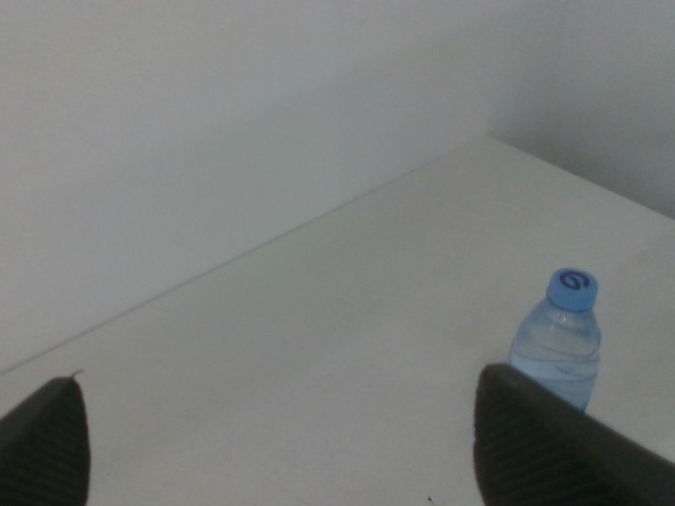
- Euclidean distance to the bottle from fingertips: 40.0 centimeters
